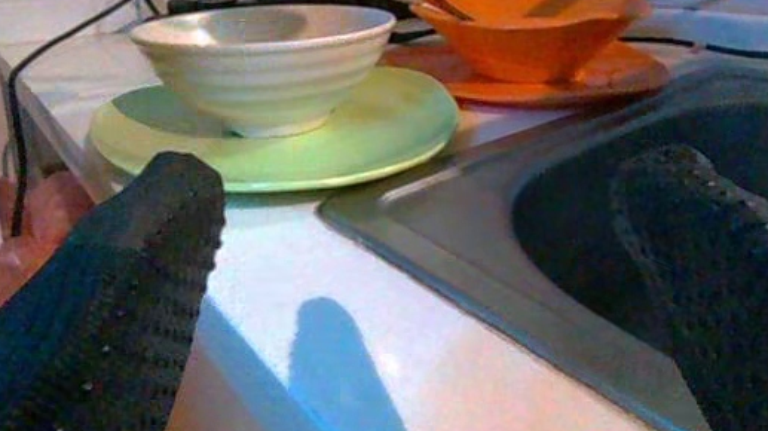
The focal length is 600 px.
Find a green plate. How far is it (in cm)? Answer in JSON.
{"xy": [395, 121], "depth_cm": 36.1}
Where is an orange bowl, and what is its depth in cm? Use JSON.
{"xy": [560, 39], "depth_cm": 41.5}
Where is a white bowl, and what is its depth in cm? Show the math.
Location: (271, 69)
Endpoints: (158, 75), (371, 67)
Size in the image = sqrt((371 - 158)^2 + (75 - 67)^2) = 213 px
Actual size: about 11.7 cm
Depth = focal length * actual size / size in the image = 600 * 11.7 / 213 = 33.0 cm
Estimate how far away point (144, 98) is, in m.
0.406
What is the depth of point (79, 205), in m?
0.472
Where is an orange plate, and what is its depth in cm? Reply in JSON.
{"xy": [623, 72], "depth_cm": 46.7}
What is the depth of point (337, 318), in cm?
20.5
